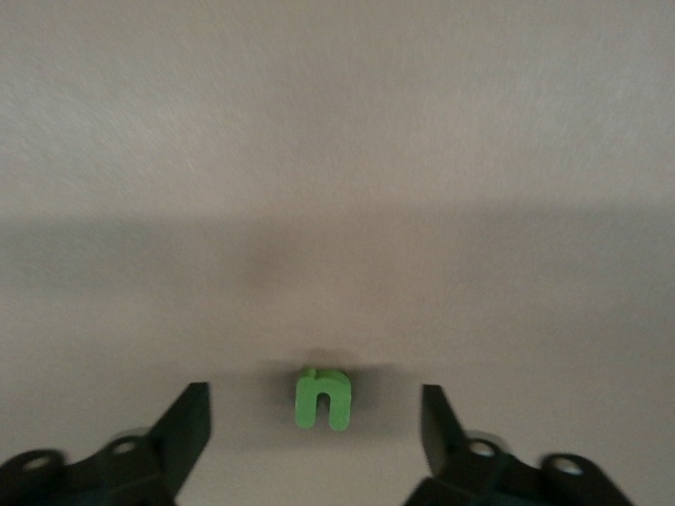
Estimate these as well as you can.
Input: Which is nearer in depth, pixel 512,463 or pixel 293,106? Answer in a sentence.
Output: Pixel 512,463 is the nearer one.
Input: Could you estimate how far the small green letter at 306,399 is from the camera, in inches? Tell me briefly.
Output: Depth: 6.5 inches.
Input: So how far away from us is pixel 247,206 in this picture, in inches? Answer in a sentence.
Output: It's about 6.4 inches away.
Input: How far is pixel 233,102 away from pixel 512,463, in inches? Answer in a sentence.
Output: The distance is about 5.9 inches.
